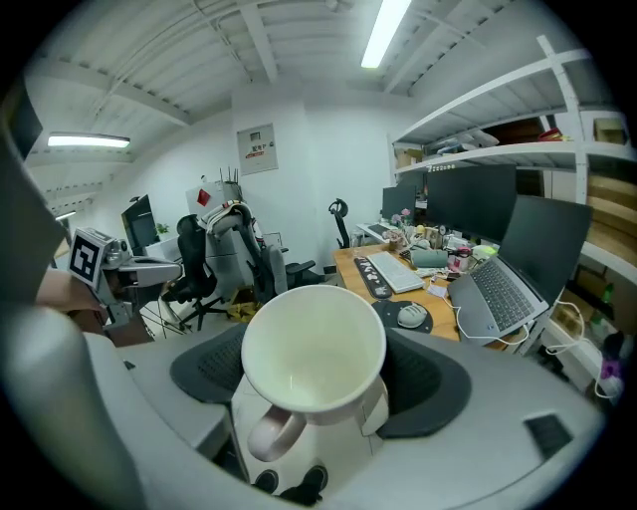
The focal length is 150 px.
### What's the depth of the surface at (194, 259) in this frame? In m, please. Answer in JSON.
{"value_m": 1.22}

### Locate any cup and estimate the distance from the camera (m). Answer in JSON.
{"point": [314, 350], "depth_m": 0.07}

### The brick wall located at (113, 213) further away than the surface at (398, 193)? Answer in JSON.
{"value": null}

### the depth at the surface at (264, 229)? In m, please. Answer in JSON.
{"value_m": 1.90}

